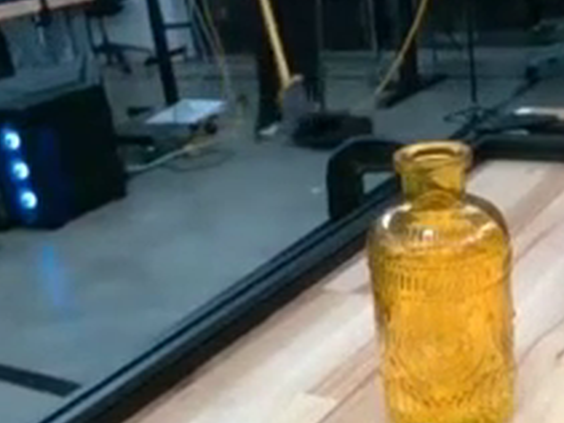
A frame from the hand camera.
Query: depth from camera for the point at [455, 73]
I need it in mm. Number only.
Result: 5456
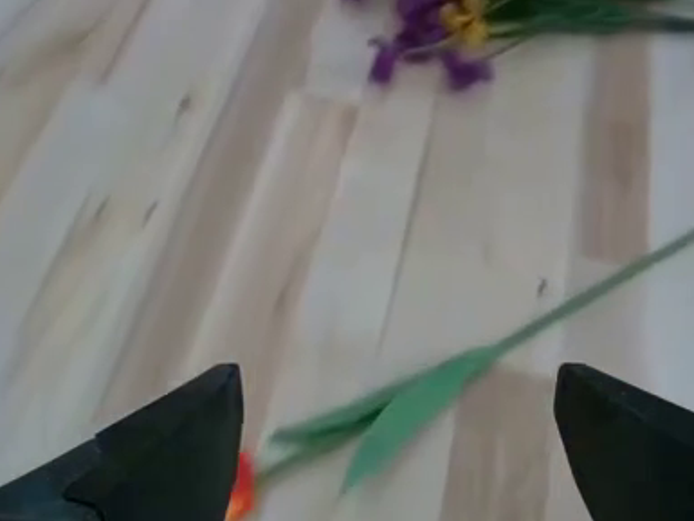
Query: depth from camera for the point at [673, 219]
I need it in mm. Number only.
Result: 335
